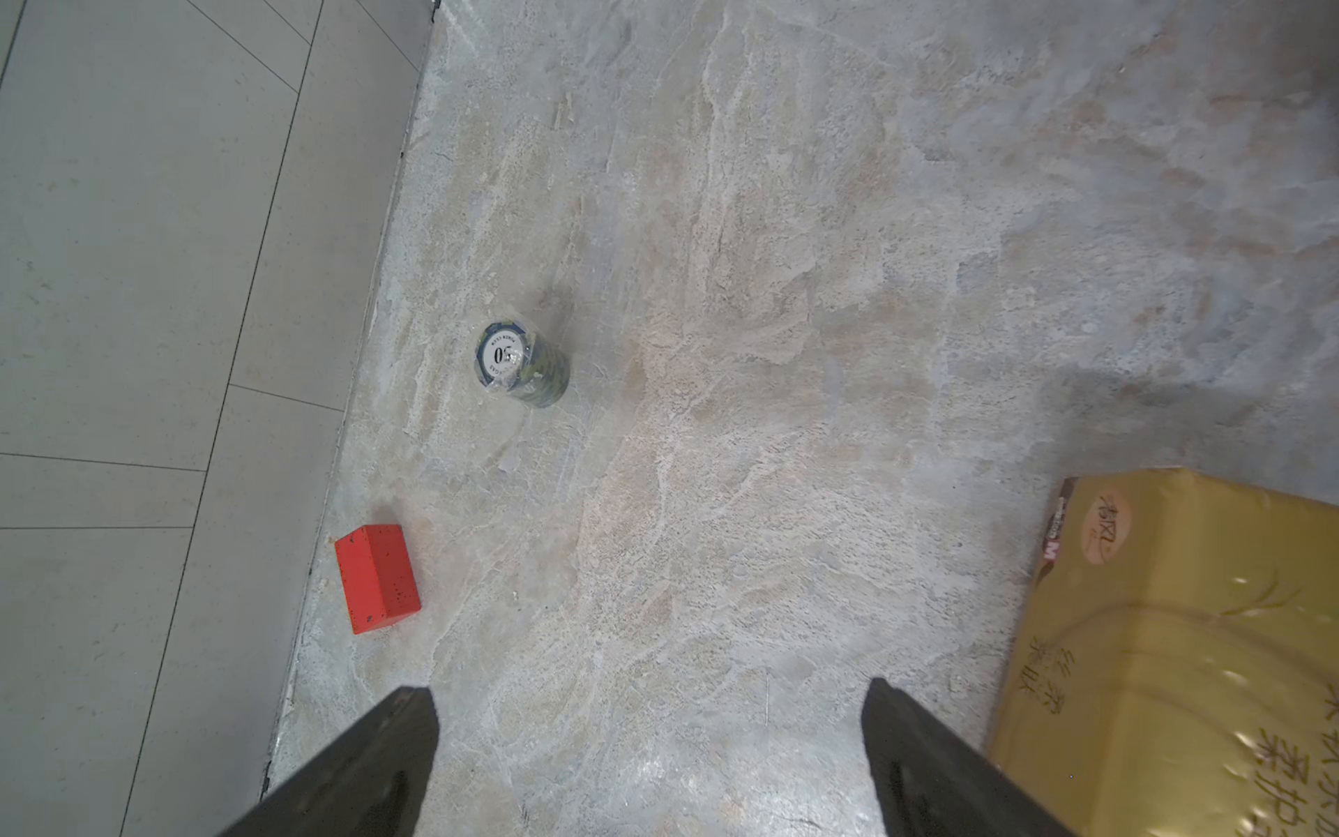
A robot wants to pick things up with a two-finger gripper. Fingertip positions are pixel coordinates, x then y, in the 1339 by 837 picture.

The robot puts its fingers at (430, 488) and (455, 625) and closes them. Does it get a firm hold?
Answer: No

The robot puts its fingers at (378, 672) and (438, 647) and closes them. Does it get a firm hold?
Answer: No

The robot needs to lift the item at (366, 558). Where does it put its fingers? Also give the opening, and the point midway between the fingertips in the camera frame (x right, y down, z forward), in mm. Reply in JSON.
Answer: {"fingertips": [[384, 507], [416, 636]], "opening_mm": 83, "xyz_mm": [-166, 81, 308]}

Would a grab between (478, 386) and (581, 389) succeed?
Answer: Yes

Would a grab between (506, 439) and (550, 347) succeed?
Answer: No

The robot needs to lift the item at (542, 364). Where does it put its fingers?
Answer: [[508, 416], [554, 314]]

